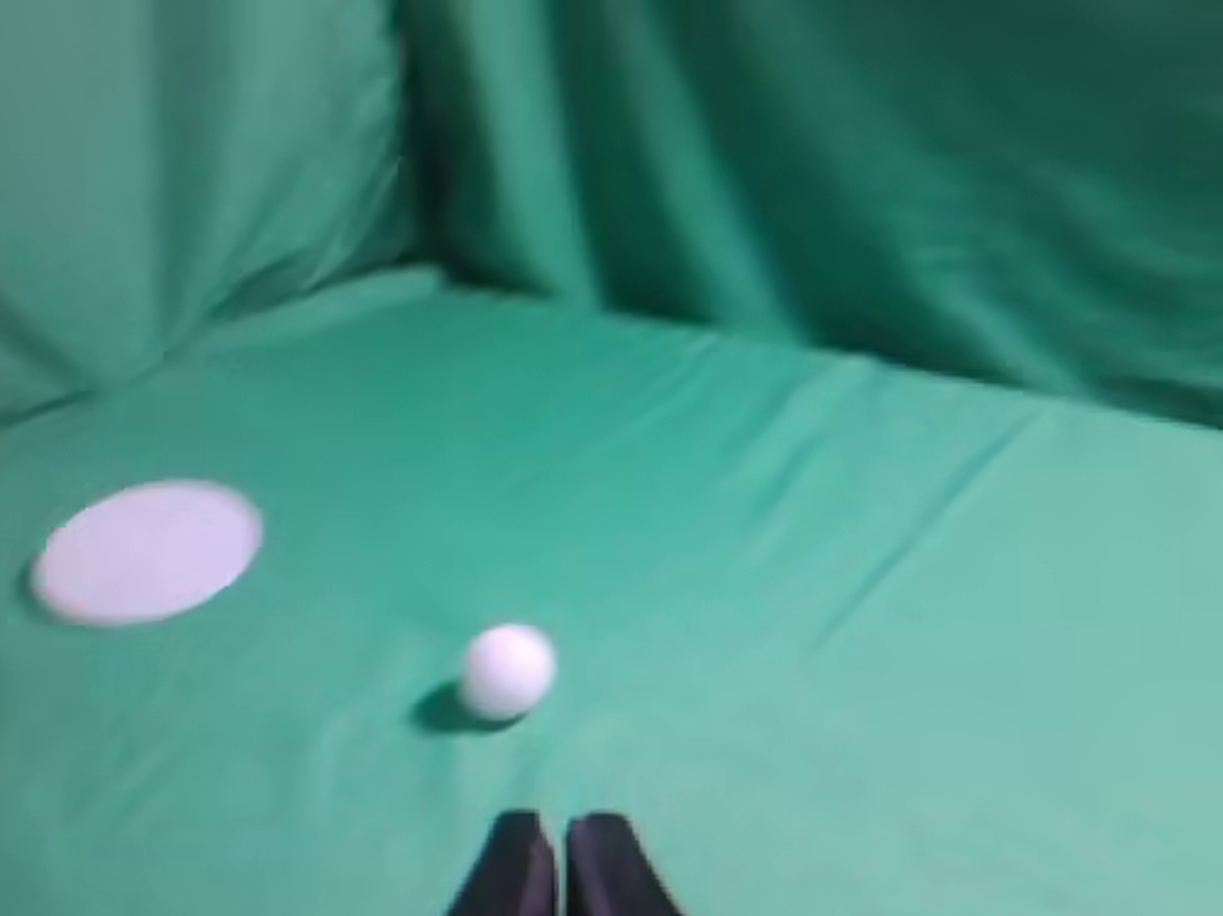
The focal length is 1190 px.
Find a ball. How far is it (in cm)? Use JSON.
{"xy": [508, 672], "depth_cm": 52.0}
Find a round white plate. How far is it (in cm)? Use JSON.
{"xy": [145, 555], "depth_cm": 70.0}
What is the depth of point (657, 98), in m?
0.829
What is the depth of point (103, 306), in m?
0.896
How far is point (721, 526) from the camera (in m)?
0.657
